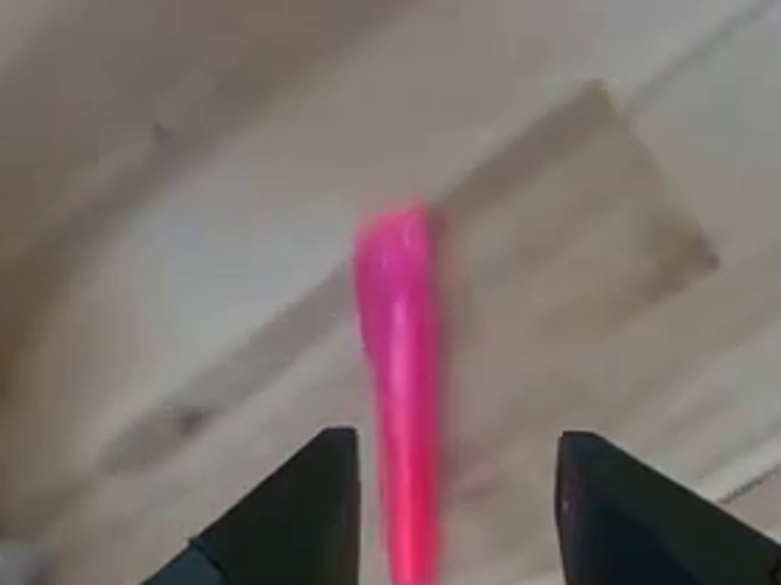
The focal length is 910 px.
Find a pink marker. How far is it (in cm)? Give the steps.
Location: (398, 384)
Edges: (374, 409), (444, 402)
Size in the image = √((444 − 374)² + (409 − 402)²) = 70 px
True size ≈ 1.5 cm
Depth = focal length × true size ÷ size in the image = 910 × 1.5 ÷ 70 = 19.5 cm
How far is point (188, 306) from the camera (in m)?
0.186
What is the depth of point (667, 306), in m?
0.181
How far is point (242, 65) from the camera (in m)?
0.168
